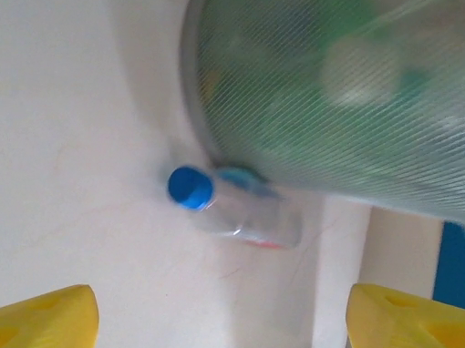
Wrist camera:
Operator: If the camera's axes are x right, y up, z backward, what are the coordinates of the bottle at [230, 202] relative to the camera, in cm?
Robot: (1.1, -2.6, -28.0)
